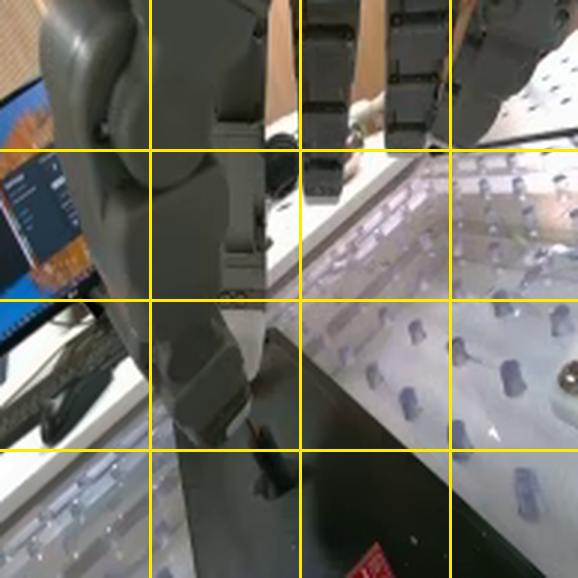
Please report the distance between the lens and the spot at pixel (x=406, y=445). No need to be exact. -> The spot at pixel (x=406, y=445) lies at roughly 14 cm from the camera.
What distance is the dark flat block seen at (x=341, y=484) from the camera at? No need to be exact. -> From the viewpoint of this photo, the dark flat block seen at (x=341, y=484) is 13 cm away.
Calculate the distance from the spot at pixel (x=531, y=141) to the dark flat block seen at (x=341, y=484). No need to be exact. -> The Euclidean distance from the spot at pixel (x=531, y=141) to the dark flat block seen at (x=341, y=484) measures 23 cm.
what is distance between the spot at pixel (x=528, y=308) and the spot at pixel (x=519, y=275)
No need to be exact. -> The actual distance between the spot at pixel (x=528, y=308) and the spot at pixel (x=519, y=275) is close to 2 cm.
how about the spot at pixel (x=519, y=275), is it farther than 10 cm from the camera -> Yes
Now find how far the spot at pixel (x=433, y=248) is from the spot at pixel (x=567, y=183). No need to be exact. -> Taking depth into account, the spot at pixel (x=567, y=183) and the spot at pixel (x=433, y=248) are 7 cm apart.
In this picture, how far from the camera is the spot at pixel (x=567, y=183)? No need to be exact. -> Looking through the camera, the spot at pixel (x=567, y=183) is about 20 cm away.
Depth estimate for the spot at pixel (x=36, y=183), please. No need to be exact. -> From where the picture was taken, the spot at pixel (x=36, y=183) is about 83 cm away.
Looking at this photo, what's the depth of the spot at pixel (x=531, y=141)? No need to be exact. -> Seen from the camera, the spot at pixel (x=531, y=141) lies at a depth of 26 cm.
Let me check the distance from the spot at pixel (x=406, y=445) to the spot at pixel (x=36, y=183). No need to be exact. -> As the crow flies, the spot at pixel (x=406, y=445) to the spot at pixel (x=36, y=183) is 91 cm.
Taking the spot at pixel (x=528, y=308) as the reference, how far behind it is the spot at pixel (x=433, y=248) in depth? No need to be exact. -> Along the viewing axis, the spot at pixel (x=433, y=248) lies beyond the spot at pixel (x=528, y=308) by 8 cm.
